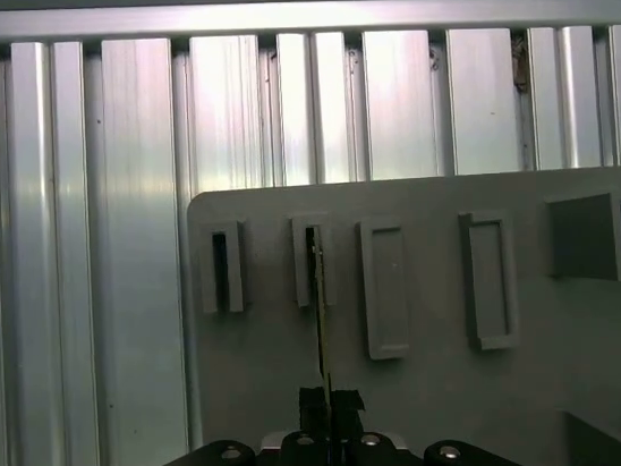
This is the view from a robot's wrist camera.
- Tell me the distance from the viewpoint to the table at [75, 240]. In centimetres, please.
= 19.7
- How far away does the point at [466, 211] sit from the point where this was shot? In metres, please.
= 0.198
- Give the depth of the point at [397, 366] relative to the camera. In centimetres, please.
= 19.5
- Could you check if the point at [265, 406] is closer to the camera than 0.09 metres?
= no
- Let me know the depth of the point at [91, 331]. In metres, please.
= 0.195
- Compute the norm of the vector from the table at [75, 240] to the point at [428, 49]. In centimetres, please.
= 18.4
